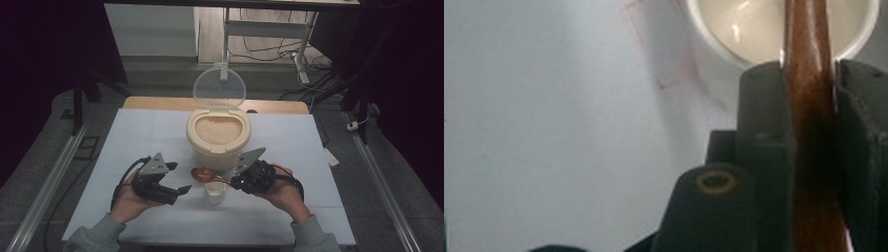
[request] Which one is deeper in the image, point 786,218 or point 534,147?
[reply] That's point 534,147.
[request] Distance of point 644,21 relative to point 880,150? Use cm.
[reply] They're about 17.4 cm apart.
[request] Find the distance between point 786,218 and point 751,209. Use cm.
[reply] About 1.2 cm.
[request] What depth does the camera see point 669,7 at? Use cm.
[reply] 23.0 cm or so.
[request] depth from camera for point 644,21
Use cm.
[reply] 23.0 cm, roughly.
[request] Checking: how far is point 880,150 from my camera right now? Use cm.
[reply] Maybe 6.9 cm.
